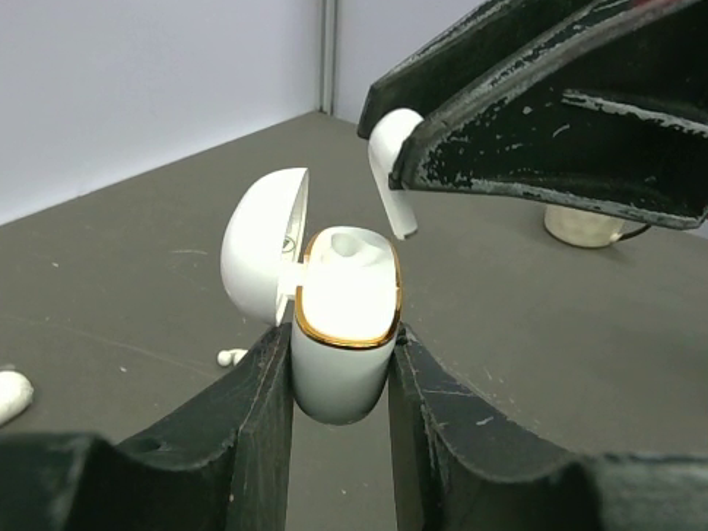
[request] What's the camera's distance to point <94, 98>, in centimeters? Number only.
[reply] 70.4
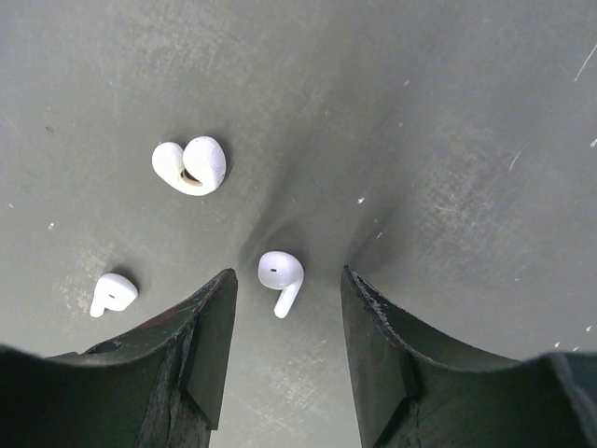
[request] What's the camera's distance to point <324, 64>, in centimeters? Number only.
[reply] 12.5
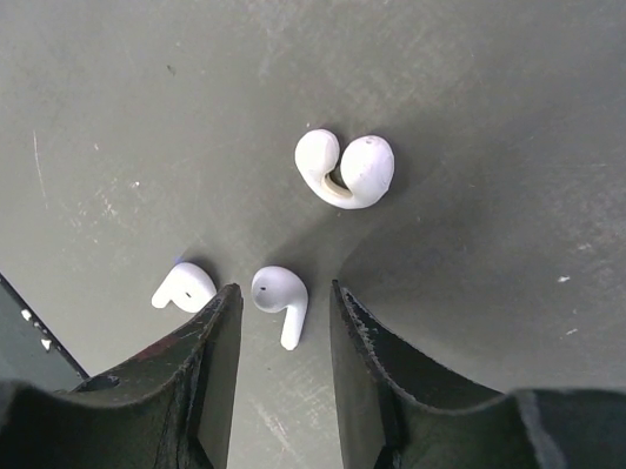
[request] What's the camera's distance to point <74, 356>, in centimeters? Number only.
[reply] 21.5
